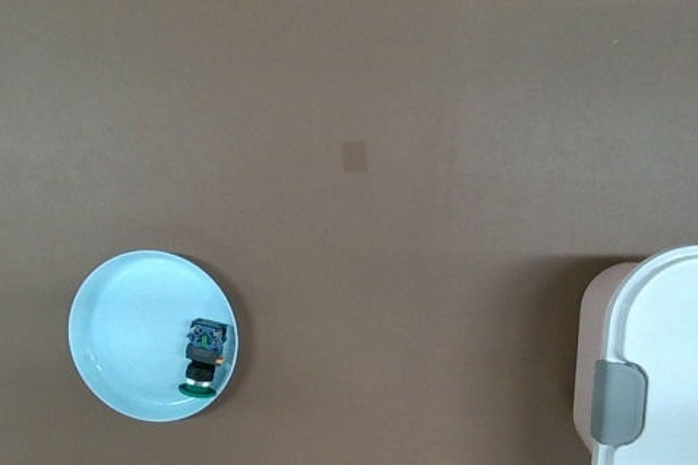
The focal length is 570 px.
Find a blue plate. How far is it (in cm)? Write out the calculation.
Position in the image: (136, 304)
Endpoints: (153, 252), (153, 420)
Size in the image = 420 - 252 = 168 px
Real size ~ 18.0 cm
Distance = focal length * real size / size in the image = 570 * 18.0 / 168 = 61.1 cm
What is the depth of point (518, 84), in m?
0.533
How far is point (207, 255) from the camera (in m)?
0.589
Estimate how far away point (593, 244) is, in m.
0.550
